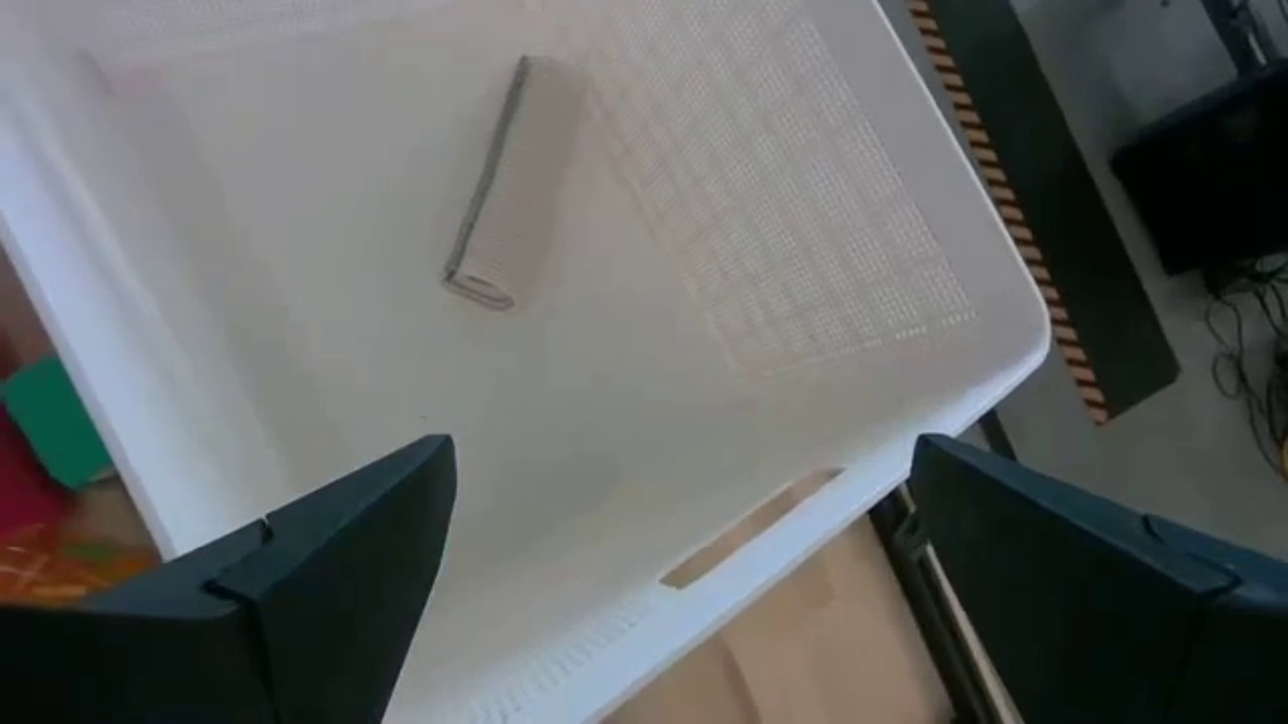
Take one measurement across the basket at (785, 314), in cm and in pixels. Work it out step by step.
Real size ≈ 31.0 cm
Edges: (67, 360), (1039, 360)
Size in pixels = 1039 - 67 = 972 px
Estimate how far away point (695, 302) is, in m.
0.444
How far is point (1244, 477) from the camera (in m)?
2.020
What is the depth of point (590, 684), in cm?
17.7
